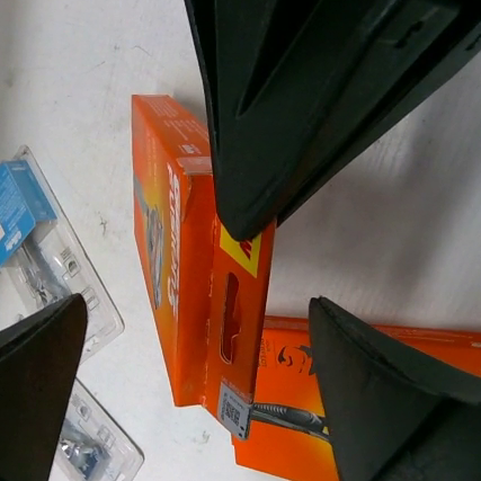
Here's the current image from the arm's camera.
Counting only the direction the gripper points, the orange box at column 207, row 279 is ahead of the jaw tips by 0.3 in.
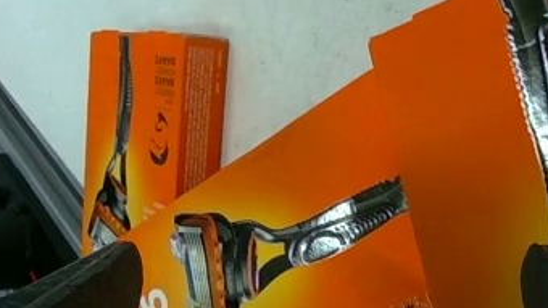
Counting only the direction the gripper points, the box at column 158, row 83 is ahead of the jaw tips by 5.8 in.
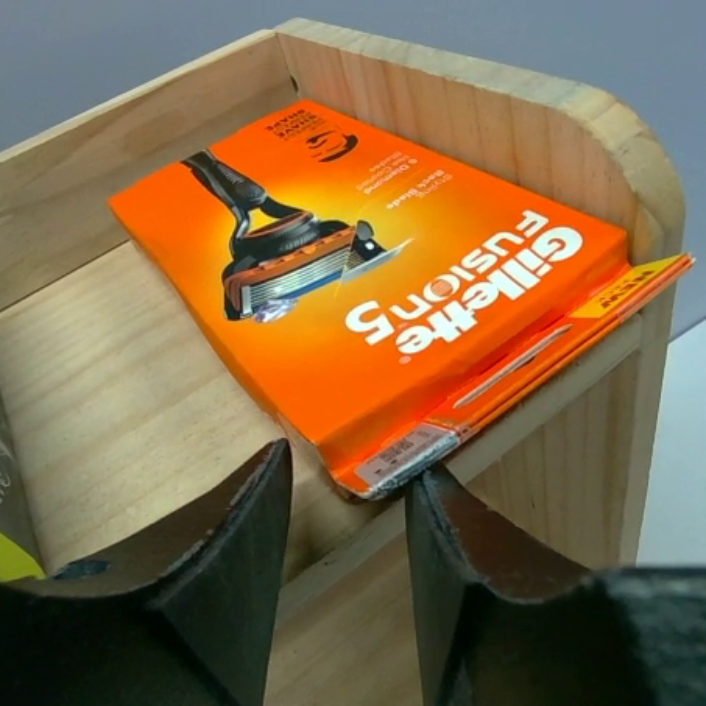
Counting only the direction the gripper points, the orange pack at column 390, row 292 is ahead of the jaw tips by 1.6 in.
